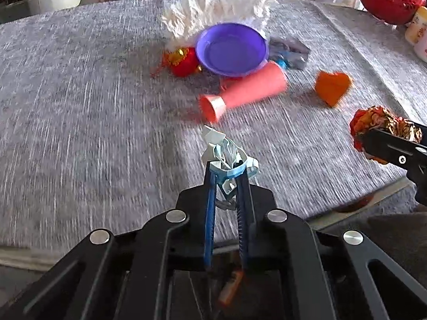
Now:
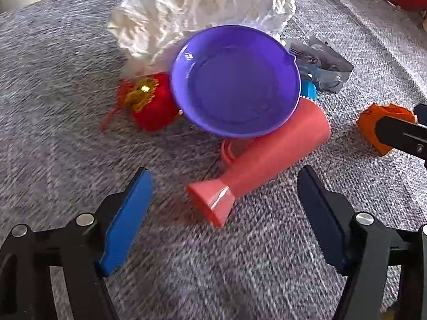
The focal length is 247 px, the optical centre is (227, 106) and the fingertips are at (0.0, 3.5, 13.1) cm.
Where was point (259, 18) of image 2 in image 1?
[248, 19]
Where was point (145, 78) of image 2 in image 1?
[180, 49]
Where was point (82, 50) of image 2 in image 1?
[136, 36]
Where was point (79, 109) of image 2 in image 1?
[137, 66]
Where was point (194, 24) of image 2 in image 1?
[210, 21]
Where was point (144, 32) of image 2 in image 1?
[182, 23]
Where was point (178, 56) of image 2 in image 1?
[200, 38]
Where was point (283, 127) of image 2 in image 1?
[256, 74]
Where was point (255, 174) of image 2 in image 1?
[238, 97]
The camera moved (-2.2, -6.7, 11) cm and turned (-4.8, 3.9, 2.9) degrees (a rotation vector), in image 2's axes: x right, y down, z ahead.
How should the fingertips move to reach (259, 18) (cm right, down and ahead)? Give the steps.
In image 1: (248, 19)
Lens distortion: small
Without the rotation = (248, 19) rotated by (4.8, -3.9, -2.9) degrees = (226, -5)
Parallax in x = 226 − 259 = -33 px
Pixels from centre = 226 − 227 = -1 px
Depth = (focal length × move right − pixels from centre × move ahead) ÷ parallax = (247 × (-2.2) − (-1) × 11) ÷ (-33) = (-543.4 − (-11)) ÷ (-33) = -532.4 ÷ (-33) = 16.1 cm
Right of the camera ≈ 2.2 cm
Down from the camera ≈ -6.0 cm
From the fingertips = (right, down, depth) − fingertips = (2.2, -6.0, 16.1) − (0.0, 3.5, 13.1) = (2.2, -9.5, 3.0) cm
Between the fingers? no
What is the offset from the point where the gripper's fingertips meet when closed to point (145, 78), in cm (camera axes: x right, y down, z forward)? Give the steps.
In image 1: (180, 49)
Lens distortion: too large to triangulate
Depth ≈ 14.6 cm
Right of the camera ≈ -5.1 cm
Down from the camera ≈ -1.7 cm
From the fingertips = (right, down, depth) − fingertips = (-5.1, -1.7, 14.6) − (0.0, 3.5, 13.1) = (-5.1, -5.2, 1.5) cm
Between the fingers? no
